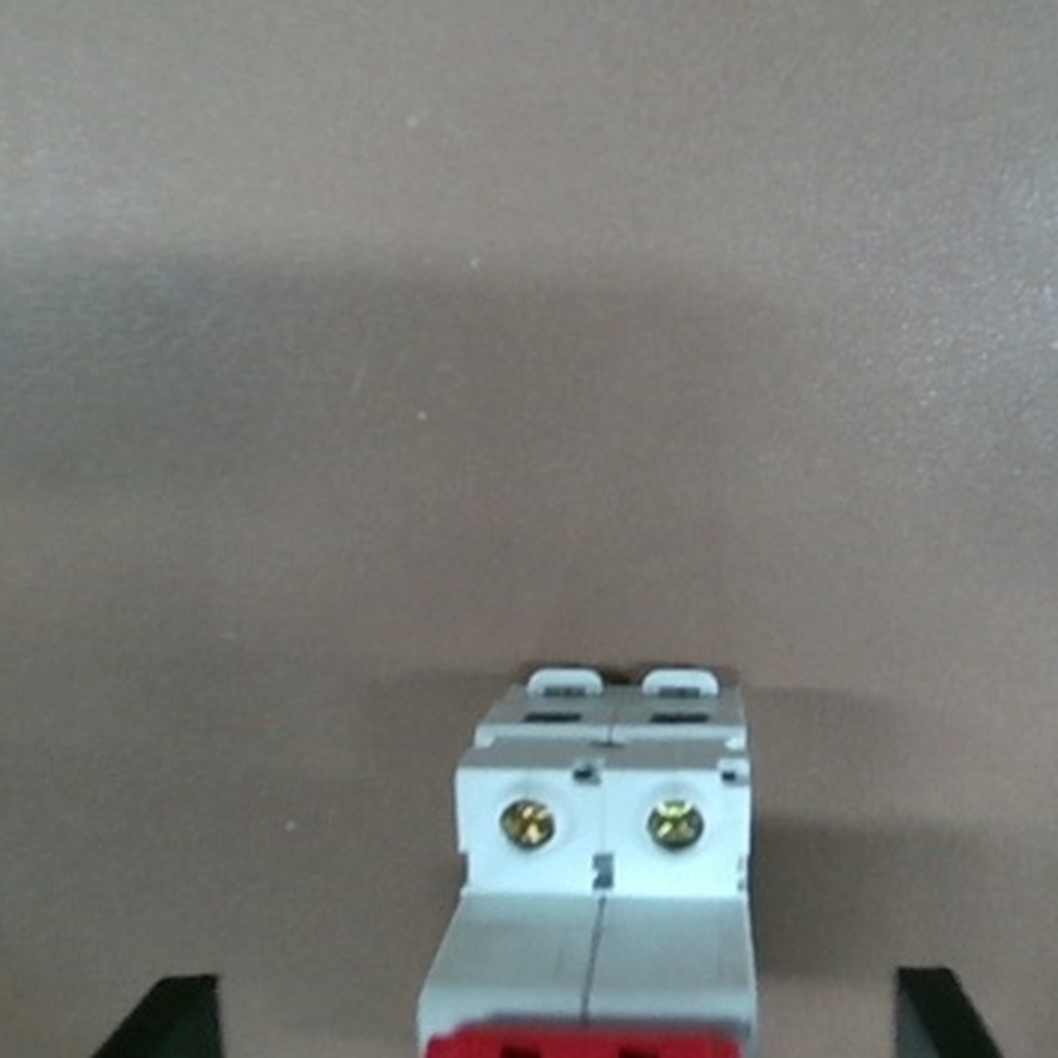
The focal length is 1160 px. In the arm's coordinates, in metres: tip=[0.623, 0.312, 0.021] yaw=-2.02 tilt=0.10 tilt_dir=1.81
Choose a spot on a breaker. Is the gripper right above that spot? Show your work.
Breaker: at (590, 1002)
Going straight down, the gripper lands at: (558, 993)
Gap right in the image ≈ 0.009 m
Gap up in the image ≈ 0.022 m
Image right, in the arm's axes = (cos(yaw), sin(yaw)) = (cos(-2.02), sin(-2.02)) = (-0.434, -0.901)
Image up, in the arm's axes = (-sin(yaw), cos(yaw)) = (0.901, -0.434)
Move = gap right × image right + gap up × image up = 0.009 × (-0.434, -0.901) + 0.022 × (0.901, -0.434) = (0.016, -0.018) m
New position = tip + move = (0.623, 0.312) + (0.016, -0.018) = (0.639, 0.294) m
Distance to move = √(0.016² + (-0.018)²) = 0.024 m
Lined up (within 0.02 m)? 0.024 ≥ 0.02, so no
